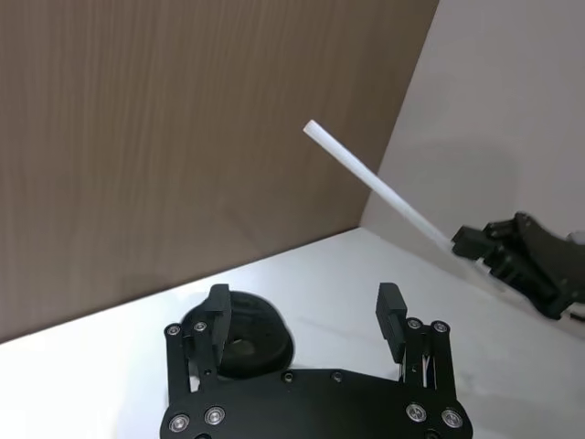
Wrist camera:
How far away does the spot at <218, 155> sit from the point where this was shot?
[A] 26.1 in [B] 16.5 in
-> B
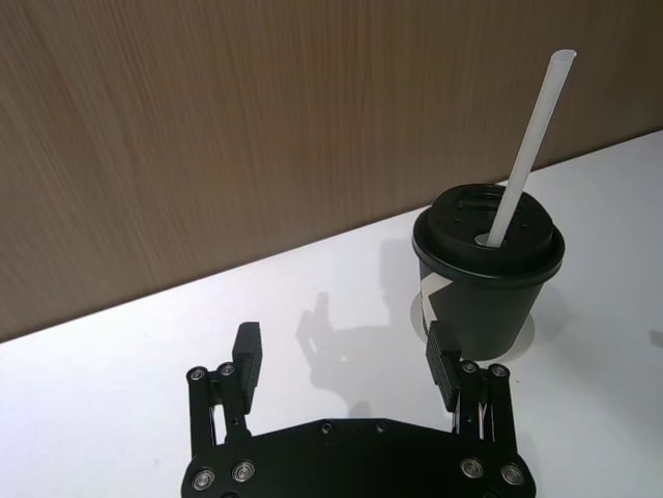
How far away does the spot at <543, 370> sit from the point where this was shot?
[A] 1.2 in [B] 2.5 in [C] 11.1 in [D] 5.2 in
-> C
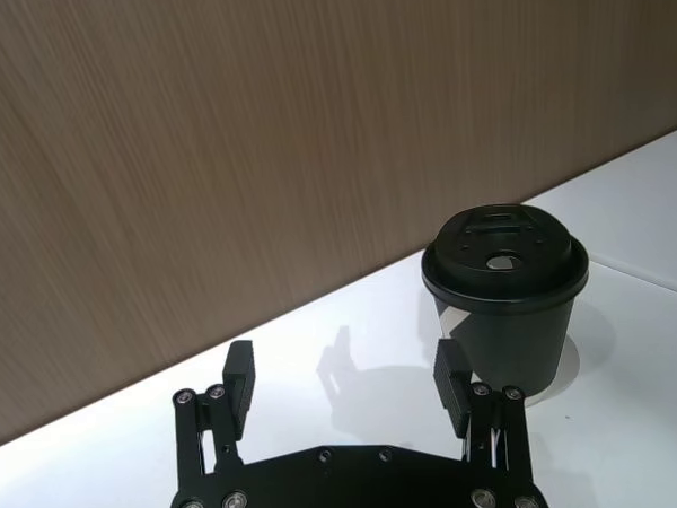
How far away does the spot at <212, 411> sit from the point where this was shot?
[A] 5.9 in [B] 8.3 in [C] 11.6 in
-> A
